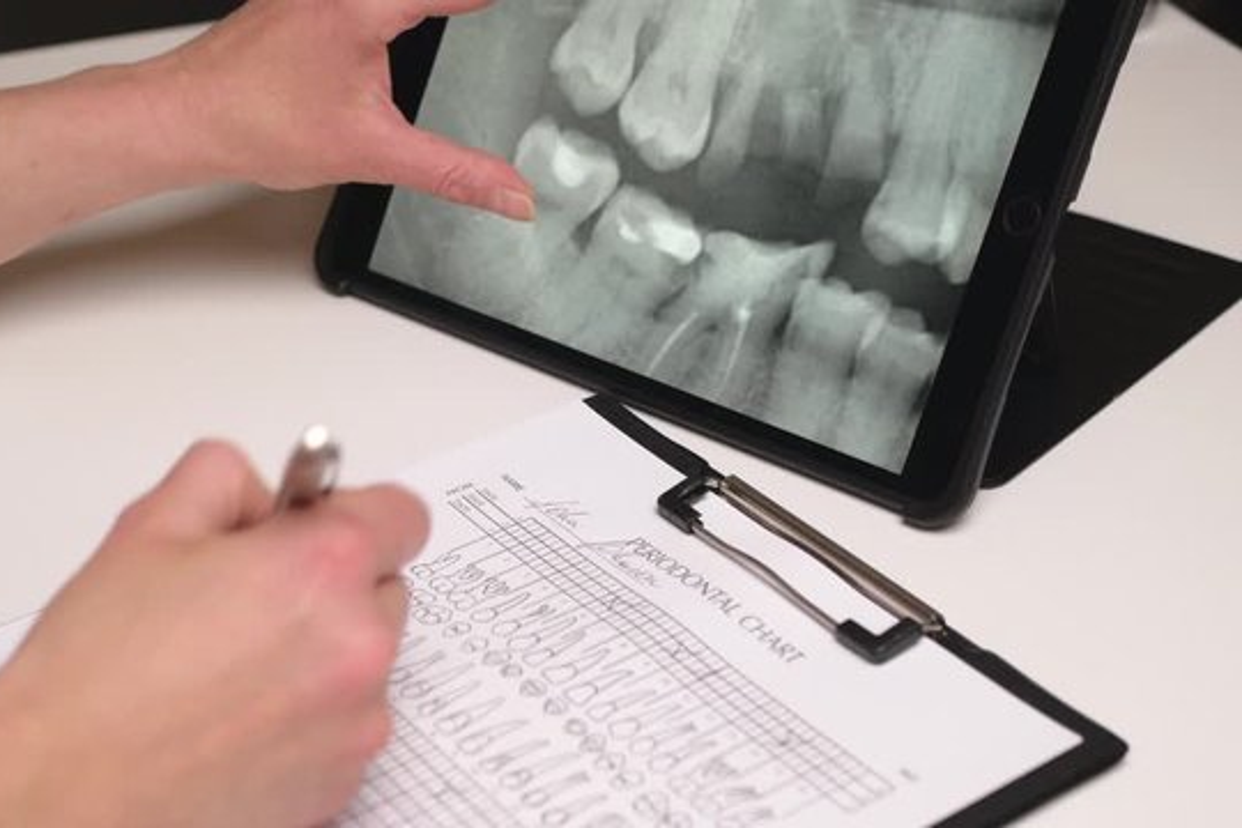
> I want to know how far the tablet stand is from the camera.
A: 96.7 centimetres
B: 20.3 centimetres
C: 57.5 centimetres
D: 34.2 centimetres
A
